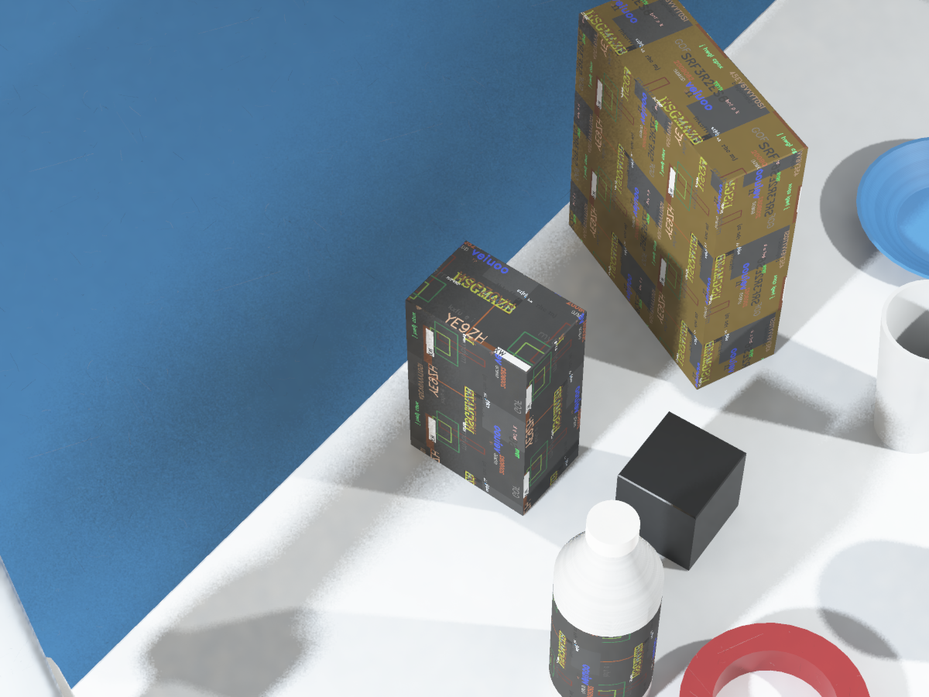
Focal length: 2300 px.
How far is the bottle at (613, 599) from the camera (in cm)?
132.9
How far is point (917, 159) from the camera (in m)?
1.668
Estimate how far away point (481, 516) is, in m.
1.498
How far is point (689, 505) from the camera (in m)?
1.429
